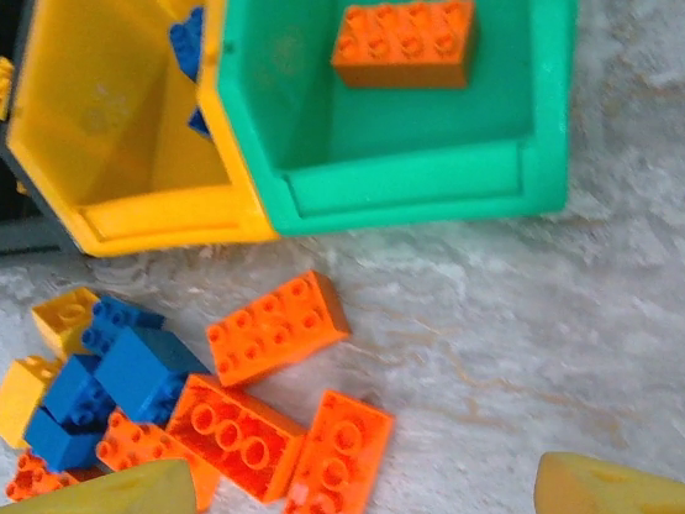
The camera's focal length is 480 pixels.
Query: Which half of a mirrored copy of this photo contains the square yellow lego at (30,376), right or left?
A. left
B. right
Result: B
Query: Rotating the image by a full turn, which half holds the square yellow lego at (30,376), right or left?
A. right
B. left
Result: B
